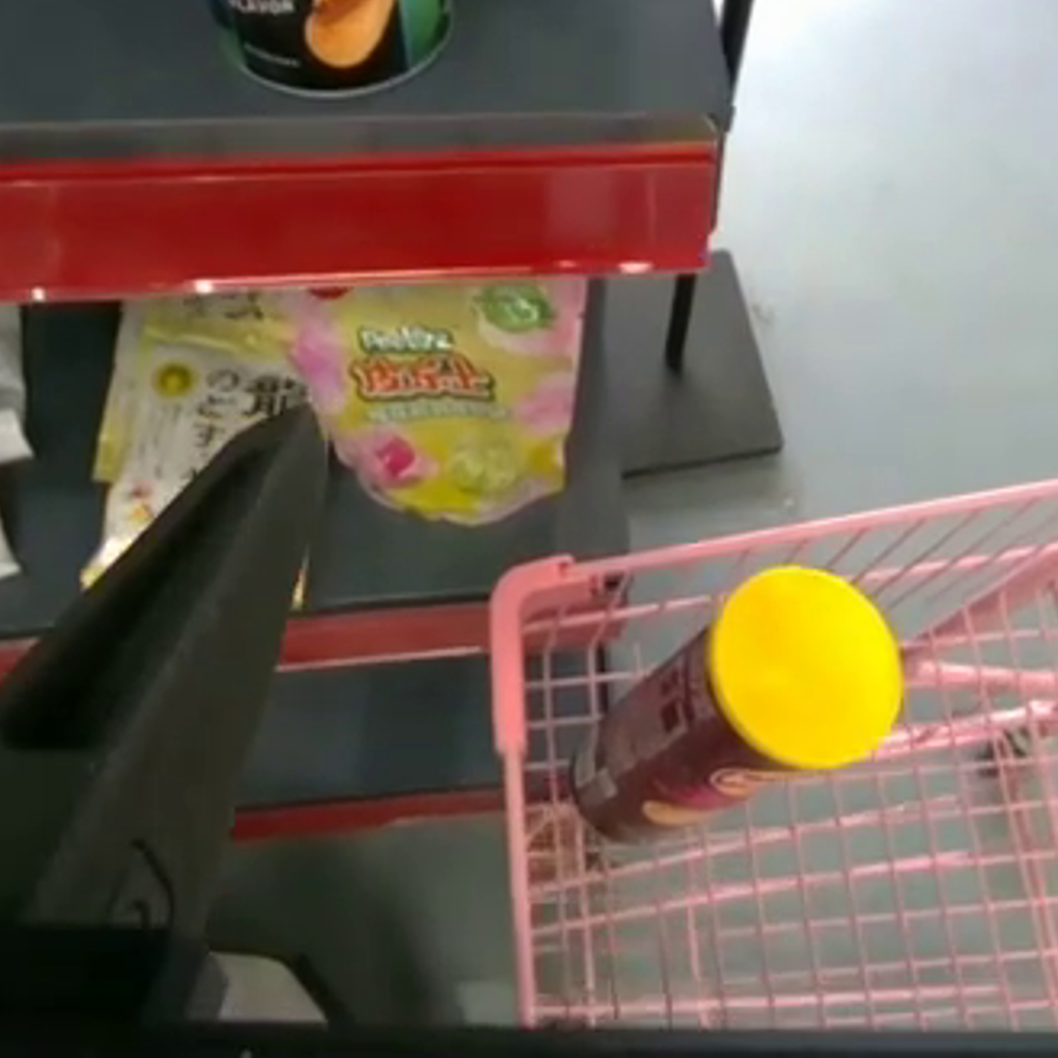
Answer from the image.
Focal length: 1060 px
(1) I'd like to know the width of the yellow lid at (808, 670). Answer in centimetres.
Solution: Approximately 6.3 cm
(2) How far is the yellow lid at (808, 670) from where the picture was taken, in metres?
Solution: Approximately 0.342 m
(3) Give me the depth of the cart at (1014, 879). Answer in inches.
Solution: Approximately 41.6 in
